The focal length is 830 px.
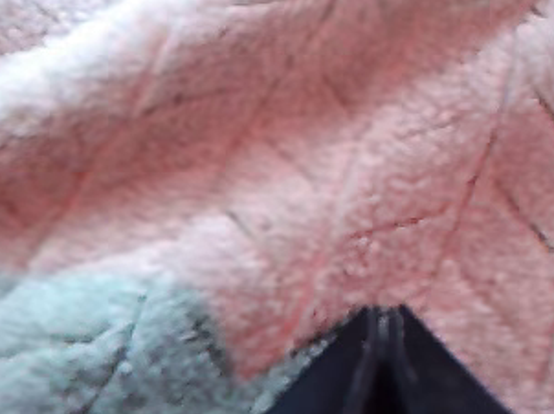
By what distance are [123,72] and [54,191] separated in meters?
0.02

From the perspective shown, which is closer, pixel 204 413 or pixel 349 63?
pixel 204 413

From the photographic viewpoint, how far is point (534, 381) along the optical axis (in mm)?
129

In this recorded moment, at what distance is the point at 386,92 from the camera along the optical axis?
0.15 metres

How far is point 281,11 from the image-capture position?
14.6cm

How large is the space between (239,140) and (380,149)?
24 millimetres

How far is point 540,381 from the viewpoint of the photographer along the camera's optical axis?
5.09 inches

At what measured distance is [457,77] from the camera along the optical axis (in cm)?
14.7

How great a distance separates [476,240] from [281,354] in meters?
0.04

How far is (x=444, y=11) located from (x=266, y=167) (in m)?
0.05

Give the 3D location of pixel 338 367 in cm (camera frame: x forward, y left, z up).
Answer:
(11.0, -0.8, -2.1)

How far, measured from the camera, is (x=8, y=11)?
149mm

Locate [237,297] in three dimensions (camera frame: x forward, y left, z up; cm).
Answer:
(12.9, 0.6, -1.4)

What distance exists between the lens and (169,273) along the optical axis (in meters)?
0.13

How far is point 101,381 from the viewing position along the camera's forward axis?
123 mm

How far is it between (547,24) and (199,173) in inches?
2.81

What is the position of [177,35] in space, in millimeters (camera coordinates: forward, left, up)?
(142, 17, 29)

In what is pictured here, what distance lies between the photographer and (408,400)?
10.1cm
